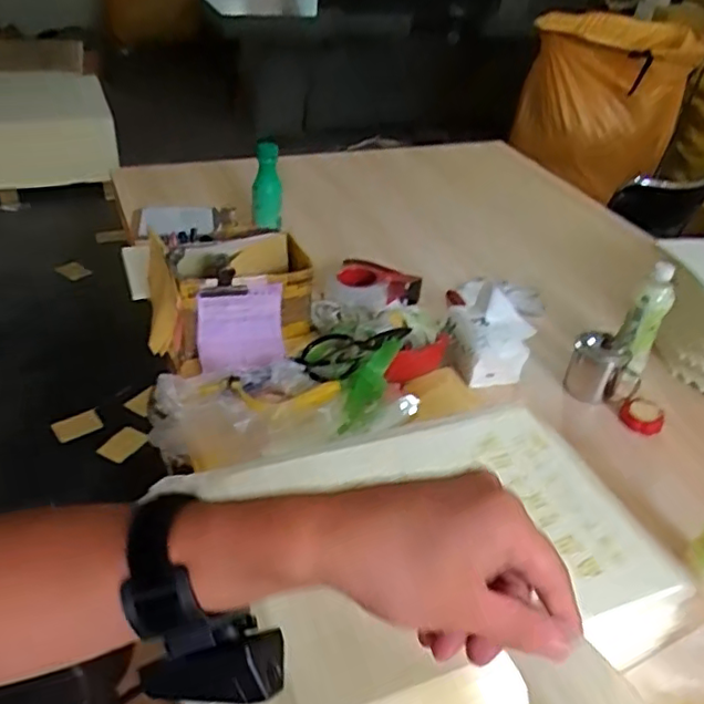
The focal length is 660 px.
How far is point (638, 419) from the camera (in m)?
1.064
